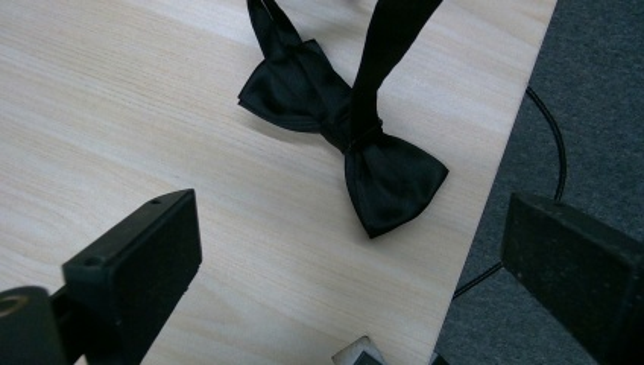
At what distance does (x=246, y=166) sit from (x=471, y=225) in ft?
0.371

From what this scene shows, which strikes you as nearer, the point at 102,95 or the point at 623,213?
the point at 102,95

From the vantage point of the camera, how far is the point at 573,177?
827mm

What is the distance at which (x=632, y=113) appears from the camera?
827 mm

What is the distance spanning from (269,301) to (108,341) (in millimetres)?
104

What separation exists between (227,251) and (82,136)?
0.324 feet

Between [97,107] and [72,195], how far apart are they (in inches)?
1.89

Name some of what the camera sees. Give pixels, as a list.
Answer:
- black bow tie (357, 143)

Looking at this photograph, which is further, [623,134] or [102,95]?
[623,134]

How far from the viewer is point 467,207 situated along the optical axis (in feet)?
0.517

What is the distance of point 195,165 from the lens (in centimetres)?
16.8

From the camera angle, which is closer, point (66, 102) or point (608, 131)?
point (66, 102)

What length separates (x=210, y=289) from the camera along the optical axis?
16.2cm

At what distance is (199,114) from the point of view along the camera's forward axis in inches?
6.69

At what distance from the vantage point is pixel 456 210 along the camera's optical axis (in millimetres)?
158

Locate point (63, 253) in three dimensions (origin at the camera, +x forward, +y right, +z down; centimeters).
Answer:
(16.7, -13.2, 3.6)

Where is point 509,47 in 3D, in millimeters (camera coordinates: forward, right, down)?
(163, 94, -67)

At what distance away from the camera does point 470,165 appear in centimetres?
15.9
